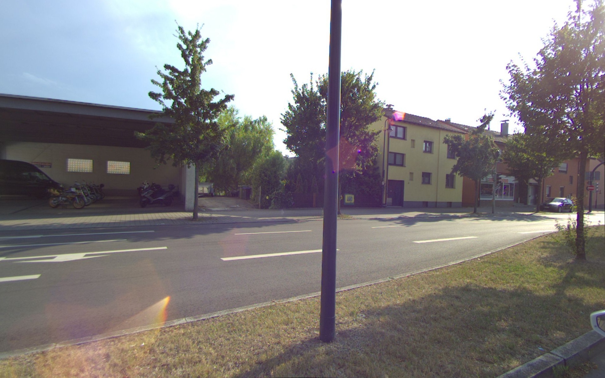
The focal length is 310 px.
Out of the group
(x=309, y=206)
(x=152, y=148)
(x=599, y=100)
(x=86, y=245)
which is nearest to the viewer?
(x=599, y=100)

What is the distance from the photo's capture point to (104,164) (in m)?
31.7

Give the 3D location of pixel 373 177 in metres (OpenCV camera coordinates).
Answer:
(5.67, -1.07, 25.59)

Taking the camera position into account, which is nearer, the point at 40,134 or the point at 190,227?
the point at 190,227

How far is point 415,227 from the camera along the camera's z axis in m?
12.7

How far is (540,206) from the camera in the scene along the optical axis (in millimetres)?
32227

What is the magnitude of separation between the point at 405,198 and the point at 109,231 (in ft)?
74.7

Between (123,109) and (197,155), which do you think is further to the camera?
(123,109)

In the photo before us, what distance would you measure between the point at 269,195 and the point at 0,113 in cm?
1562

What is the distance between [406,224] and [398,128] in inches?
587

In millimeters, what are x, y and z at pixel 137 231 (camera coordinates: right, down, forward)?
(-5300, 1233, 9825)

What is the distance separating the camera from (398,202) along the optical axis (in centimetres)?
2681

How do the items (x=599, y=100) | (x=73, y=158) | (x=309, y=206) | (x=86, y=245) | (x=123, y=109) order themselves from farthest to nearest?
(x=73, y=158), (x=309, y=206), (x=123, y=109), (x=86, y=245), (x=599, y=100)

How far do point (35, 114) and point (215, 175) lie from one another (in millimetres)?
13234

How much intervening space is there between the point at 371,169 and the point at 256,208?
1062 cm

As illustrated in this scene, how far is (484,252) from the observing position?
711 centimetres

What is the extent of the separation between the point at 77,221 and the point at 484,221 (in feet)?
59.5

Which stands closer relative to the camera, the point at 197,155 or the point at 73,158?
the point at 197,155

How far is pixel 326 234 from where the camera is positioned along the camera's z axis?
1026 cm

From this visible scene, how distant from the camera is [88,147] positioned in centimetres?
3102

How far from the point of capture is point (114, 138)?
25.7 metres

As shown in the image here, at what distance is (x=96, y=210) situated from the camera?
1536 centimetres

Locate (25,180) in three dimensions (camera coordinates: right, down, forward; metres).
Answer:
(-20.00, -0.70, 22.24)
